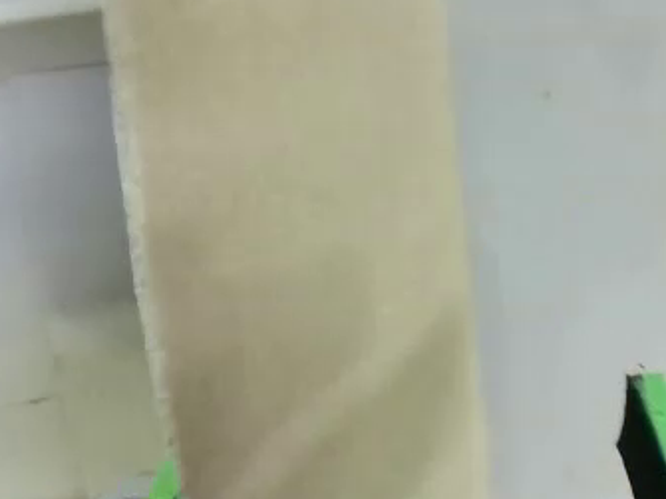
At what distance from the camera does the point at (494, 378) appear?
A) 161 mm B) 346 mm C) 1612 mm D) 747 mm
B)
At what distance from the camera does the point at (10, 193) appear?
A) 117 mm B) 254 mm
B)
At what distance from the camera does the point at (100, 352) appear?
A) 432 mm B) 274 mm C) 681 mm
B)
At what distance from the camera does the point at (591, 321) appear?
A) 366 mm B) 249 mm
A)
